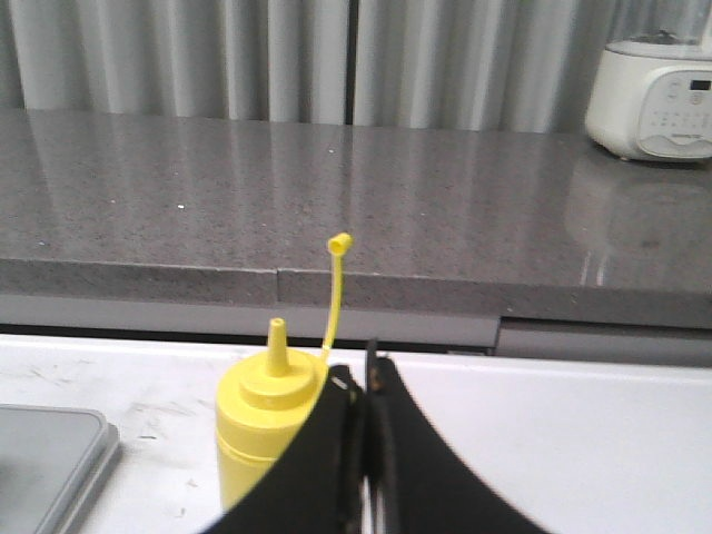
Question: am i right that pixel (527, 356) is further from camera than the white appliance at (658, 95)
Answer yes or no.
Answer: no

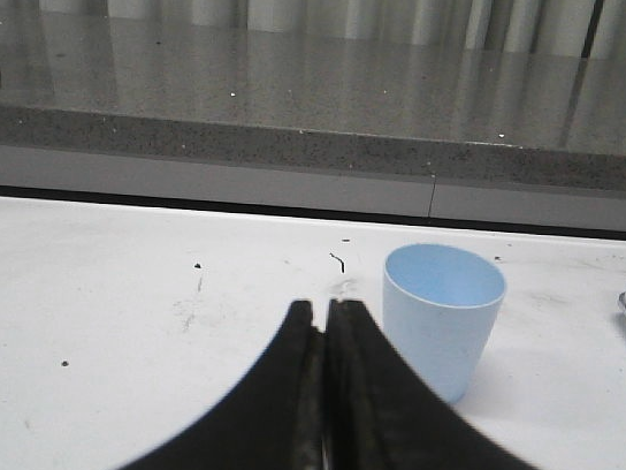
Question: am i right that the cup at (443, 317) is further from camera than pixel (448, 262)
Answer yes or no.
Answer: no

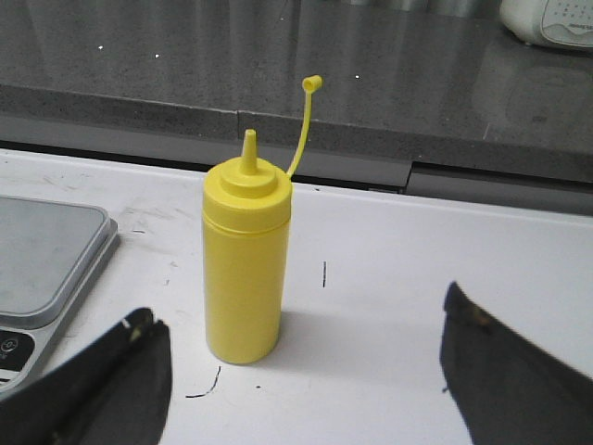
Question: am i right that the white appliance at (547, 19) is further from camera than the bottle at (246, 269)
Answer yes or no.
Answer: yes

